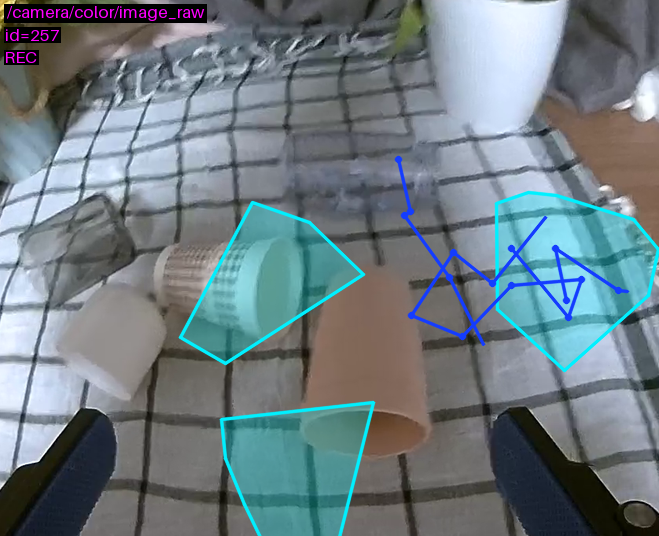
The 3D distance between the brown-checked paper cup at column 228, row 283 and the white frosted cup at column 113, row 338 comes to 0.087m.
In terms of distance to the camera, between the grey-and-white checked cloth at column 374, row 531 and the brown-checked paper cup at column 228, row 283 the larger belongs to the brown-checked paper cup.
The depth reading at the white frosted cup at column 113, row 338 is 0.295m.
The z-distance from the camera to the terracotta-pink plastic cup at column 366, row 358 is 0.261m.
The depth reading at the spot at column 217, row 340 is 0.350m.
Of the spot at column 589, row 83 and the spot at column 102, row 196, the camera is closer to the spot at column 102, row 196.
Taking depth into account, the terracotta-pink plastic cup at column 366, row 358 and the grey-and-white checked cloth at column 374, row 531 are 0.108m apart.
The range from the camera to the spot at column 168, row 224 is 0.429m.
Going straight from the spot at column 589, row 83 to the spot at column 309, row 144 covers 0.334m.
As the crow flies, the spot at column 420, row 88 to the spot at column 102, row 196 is 0.358m.
